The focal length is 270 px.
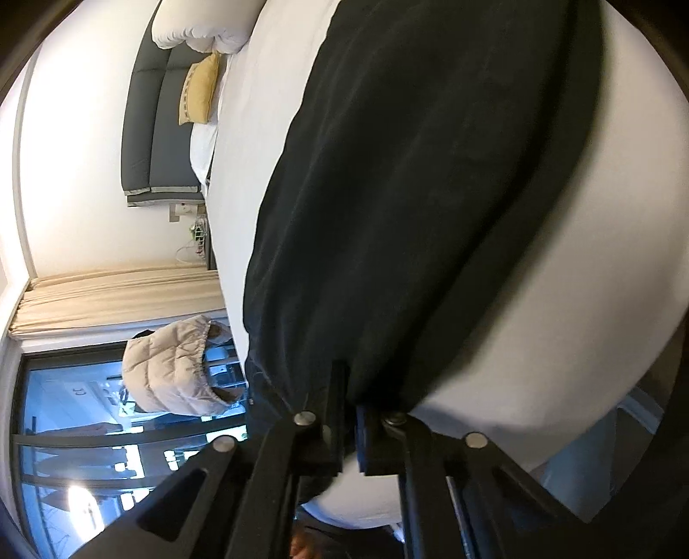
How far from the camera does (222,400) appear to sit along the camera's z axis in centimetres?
115.7

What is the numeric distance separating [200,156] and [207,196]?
0.252 m

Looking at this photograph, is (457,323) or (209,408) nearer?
(457,323)

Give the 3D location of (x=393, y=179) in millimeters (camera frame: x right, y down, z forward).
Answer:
(21, -48, 100)

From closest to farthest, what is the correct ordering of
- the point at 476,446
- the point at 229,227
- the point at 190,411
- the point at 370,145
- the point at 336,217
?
the point at 476,446
the point at 370,145
the point at 336,217
the point at 229,227
the point at 190,411

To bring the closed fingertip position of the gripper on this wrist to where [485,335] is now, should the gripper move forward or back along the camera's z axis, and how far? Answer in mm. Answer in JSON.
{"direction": "back", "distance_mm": 43}

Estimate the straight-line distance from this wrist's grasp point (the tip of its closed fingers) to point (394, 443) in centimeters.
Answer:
6.0

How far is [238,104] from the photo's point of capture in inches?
19.45

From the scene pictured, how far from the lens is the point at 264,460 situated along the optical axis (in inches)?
2.31

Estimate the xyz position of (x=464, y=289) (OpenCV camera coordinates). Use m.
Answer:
(0.042, -0.002, 0.085)

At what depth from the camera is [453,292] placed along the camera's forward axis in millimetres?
88

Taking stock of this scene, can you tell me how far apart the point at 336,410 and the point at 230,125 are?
2.636 ft

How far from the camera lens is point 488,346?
85 mm

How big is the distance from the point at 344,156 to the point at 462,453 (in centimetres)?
12.8

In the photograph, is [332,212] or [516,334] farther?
[332,212]

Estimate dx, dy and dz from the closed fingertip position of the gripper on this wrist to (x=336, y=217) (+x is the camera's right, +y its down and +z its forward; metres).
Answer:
(-0.005, -0.077, 0.003)

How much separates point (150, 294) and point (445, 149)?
79.94 inches

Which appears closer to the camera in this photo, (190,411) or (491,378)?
(491,378)

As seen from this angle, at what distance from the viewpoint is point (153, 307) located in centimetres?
147.7

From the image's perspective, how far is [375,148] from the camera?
0.349ft

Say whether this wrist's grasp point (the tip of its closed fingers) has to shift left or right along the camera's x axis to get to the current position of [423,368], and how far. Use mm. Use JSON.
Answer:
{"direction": "right", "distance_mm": 33}

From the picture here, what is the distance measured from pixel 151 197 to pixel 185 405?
4.814 feet

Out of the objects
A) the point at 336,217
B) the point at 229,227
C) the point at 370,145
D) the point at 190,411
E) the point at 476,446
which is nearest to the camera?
the point at 476,446

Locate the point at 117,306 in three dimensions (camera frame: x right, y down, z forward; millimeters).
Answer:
(-1562, 69, 1341)

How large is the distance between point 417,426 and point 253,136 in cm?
45.1

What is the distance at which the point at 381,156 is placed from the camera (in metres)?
0.106

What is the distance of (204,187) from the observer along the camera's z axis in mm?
1252
